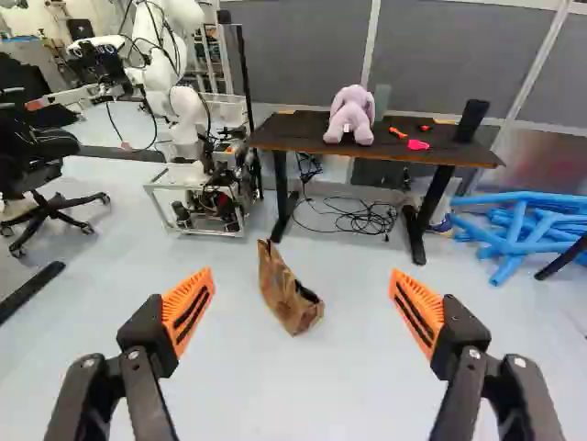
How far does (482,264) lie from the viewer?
132.1cm

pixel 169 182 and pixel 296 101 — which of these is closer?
pixel 169 182

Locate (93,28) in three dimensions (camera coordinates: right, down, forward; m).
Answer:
(-4.978, -4.849, 4.894)

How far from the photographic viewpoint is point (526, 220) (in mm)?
1433

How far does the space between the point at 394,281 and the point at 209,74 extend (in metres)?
3.558

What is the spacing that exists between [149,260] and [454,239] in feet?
6.394

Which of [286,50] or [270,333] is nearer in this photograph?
[270,333]

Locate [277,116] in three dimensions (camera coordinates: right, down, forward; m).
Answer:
(-0.144, -0.680, 1.297)

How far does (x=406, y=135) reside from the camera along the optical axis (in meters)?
1.060

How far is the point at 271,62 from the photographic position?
132.2cm

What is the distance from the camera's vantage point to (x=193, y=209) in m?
1.427

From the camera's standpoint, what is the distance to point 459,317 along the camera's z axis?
0.398 feet

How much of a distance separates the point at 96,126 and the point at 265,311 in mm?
3993

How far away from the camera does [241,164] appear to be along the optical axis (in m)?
1.278

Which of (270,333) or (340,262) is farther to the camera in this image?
(340,262)

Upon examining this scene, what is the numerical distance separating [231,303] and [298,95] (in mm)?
1321

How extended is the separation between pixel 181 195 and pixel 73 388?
1570 mm

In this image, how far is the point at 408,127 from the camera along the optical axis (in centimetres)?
117.3

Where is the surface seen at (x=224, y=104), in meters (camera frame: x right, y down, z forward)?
(-0.408, -0.667, 1.148)

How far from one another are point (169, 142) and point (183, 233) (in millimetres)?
622

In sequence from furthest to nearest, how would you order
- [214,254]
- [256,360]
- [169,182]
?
[214,254] → [169,182] → [256,360]

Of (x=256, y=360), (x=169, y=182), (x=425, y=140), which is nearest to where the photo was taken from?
(x=256, y=360)

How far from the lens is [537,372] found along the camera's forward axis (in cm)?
9.4
